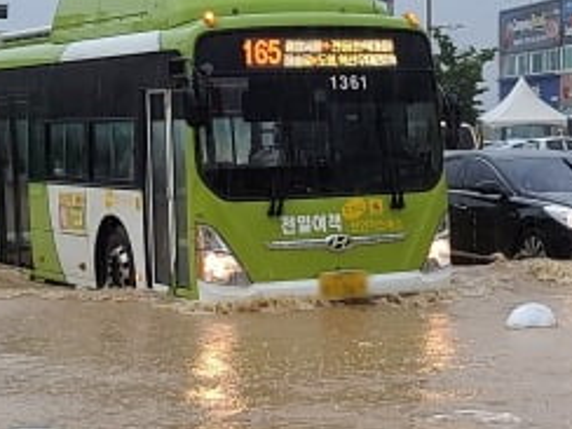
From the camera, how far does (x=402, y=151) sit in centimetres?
1323

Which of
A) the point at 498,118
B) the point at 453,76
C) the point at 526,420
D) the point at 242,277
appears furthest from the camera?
the point at 453,76

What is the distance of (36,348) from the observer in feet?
38.9

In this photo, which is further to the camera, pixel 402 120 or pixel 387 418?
pixel 402 120

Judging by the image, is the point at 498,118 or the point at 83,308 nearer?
the point at 83,308

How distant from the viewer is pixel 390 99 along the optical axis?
43.3 ft

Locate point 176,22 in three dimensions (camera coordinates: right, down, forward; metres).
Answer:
(-0.94, -1.66, 13.73)

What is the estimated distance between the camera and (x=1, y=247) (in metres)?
17.5

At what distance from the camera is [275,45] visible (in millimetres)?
12830

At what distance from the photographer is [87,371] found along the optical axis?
10704 millimetres

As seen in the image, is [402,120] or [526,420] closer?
[526,420]

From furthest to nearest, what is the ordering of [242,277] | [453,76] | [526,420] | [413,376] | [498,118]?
[453,76] → [498,118] → [242,277] → [413,376] → [526,420]

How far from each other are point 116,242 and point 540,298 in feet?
12.8

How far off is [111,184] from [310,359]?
13.4 ft

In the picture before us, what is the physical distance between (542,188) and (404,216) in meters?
3.63

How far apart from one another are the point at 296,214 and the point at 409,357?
7.64 ft

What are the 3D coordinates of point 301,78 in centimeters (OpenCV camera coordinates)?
(13, -111, 1288)

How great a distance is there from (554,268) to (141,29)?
4.54 m

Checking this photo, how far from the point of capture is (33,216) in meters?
16.4

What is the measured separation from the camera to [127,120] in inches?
544

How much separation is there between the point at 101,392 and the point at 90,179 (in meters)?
5.13

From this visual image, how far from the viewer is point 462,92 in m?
62.2

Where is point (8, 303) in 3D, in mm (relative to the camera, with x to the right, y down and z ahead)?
(-2515, 813, 14512)
